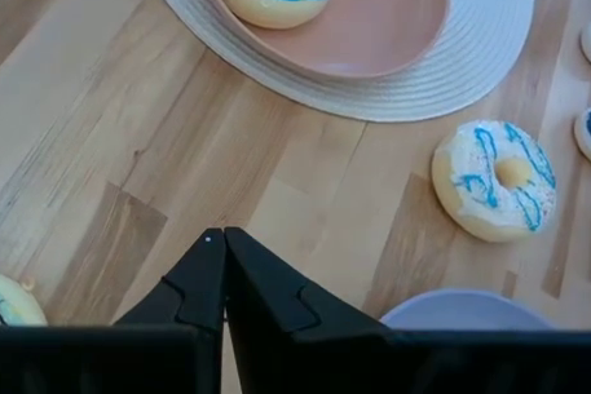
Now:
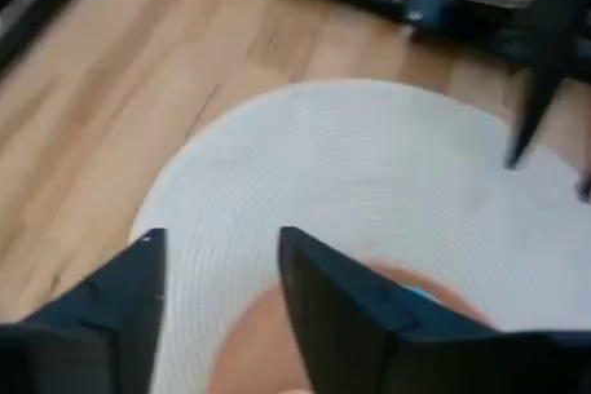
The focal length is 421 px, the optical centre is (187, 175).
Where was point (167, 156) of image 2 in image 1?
out of view
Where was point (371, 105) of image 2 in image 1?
out of view
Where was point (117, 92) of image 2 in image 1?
out of view
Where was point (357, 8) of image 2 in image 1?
out of view
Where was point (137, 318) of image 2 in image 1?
on the gripper
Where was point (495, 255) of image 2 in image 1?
out of view
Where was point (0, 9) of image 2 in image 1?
out of view
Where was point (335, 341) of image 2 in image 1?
on the gripper
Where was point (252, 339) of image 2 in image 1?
out of view
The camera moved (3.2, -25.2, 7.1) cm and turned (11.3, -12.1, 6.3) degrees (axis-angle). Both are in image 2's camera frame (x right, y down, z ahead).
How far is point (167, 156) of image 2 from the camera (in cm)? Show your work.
In image 1: out of view, so can't triangulate
Estimated depth: about 33.3 cm
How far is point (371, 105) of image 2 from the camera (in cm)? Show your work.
In image 1: out of view, so can't triangulate
Estimated depth: about 34.9 cm
